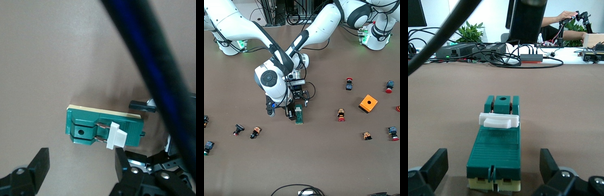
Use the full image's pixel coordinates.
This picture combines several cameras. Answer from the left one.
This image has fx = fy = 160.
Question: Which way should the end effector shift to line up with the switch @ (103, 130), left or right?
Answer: Right.

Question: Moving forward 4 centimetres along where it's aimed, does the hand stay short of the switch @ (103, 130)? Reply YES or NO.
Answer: YES.

